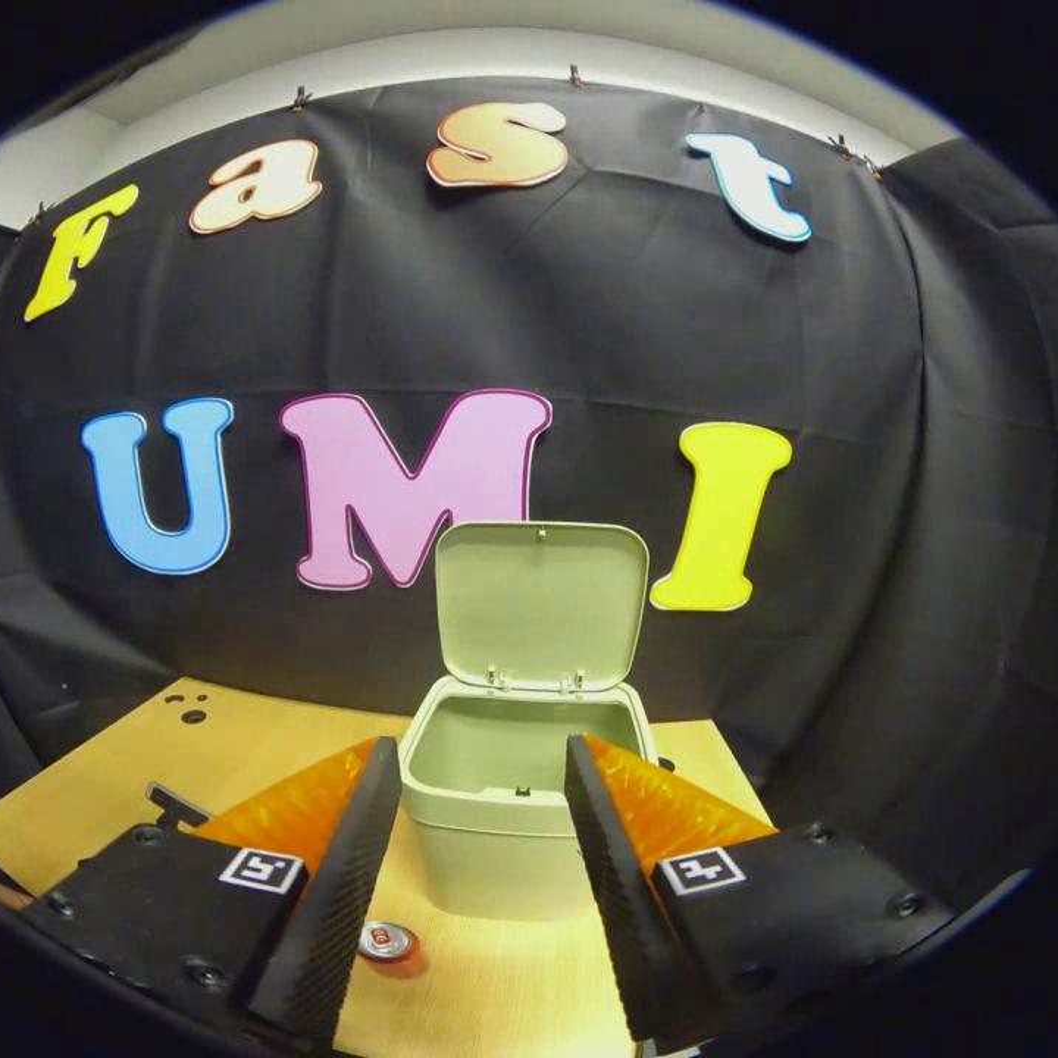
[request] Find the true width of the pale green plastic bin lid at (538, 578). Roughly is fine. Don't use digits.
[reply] nineteen centimetres
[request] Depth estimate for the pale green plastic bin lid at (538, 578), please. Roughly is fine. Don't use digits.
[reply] forty-two centimetres
